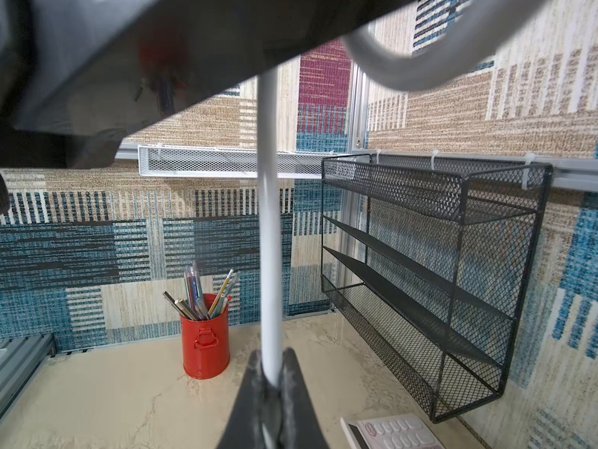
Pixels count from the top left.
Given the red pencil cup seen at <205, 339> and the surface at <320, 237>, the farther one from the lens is the surface at <320, 237>.
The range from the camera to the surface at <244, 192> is 627 mm.
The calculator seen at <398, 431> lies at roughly 407 mm from the camera.
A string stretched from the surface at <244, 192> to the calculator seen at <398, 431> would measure 505 mm.
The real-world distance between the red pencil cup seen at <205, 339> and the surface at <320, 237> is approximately 395 mm.
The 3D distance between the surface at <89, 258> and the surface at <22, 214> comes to 146 mm.
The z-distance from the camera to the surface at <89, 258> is 536 mm.
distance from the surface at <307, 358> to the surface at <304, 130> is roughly 486 mm
